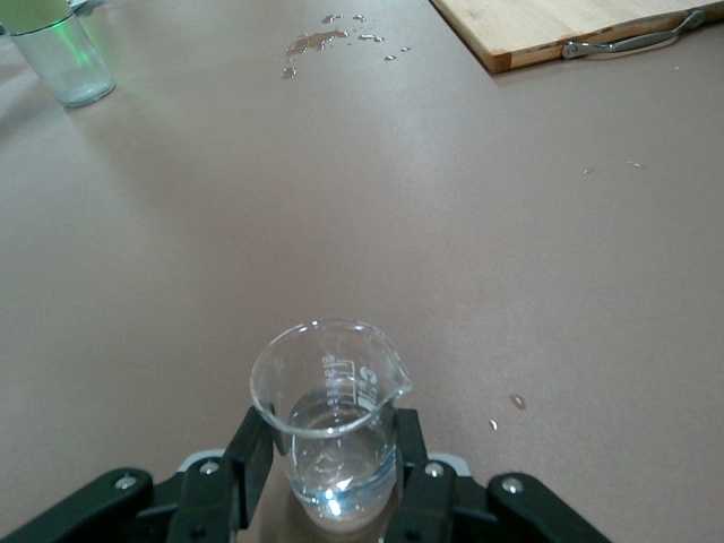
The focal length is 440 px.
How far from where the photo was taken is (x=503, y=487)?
10.6 centimetres

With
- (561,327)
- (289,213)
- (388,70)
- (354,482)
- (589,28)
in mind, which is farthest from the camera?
(388,70)

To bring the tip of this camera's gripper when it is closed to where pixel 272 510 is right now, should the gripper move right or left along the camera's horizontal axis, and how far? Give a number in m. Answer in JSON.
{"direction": "left", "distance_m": 0.025}

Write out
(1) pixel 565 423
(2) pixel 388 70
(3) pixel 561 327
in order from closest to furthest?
1. (1) pixel 565 423
2. (3) pixel 561 327
3. (2) pixel 388 70

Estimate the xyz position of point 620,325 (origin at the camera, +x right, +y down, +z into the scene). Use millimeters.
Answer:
(114, 23, 194)

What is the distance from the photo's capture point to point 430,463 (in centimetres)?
11.7

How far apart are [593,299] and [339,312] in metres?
0.124

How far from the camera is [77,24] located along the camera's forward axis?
1.638 feet

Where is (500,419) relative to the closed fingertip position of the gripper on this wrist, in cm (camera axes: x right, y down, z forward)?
(6.6, -0.1, 1.2)

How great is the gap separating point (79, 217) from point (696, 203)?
1.383 ft

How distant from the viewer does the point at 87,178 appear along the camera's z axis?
1.283 ft

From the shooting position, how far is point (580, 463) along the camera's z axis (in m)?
0.159

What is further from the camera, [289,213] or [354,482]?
[289,213]

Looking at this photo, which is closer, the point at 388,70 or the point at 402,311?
the point at 402,311

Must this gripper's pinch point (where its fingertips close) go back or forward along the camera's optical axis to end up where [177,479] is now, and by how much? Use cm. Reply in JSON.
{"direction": "back", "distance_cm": 4.5}

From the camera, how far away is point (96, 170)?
1.307ft

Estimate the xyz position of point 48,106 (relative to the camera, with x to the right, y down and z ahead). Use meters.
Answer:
(-0.397, -0.209, 0.543)

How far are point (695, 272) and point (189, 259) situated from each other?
0.281m

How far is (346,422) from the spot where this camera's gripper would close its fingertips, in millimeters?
11

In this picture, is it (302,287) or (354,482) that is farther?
(302,287)

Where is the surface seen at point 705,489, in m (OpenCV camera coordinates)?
(0.115, 0.073, 0.147)

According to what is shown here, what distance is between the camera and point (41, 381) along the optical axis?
0.235 m

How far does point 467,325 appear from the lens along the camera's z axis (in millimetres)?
209

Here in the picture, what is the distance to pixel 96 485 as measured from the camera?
0.107m

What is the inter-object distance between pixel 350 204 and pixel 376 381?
142 mm

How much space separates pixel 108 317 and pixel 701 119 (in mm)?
396

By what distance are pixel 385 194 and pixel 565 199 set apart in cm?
11.0
